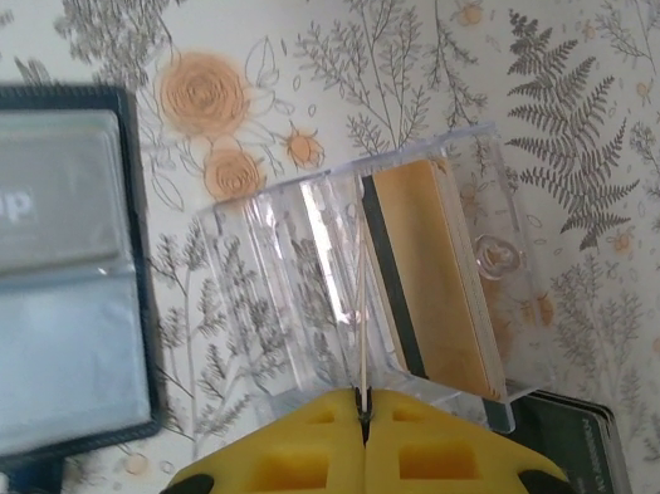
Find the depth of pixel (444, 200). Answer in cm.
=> 16.4 centimetres
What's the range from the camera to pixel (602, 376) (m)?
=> 0.314 metres
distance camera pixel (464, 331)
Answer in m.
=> 0.174 metres
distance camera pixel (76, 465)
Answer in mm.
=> 223 millimetres
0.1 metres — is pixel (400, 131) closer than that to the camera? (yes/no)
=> No
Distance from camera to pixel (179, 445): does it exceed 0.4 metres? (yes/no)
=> No
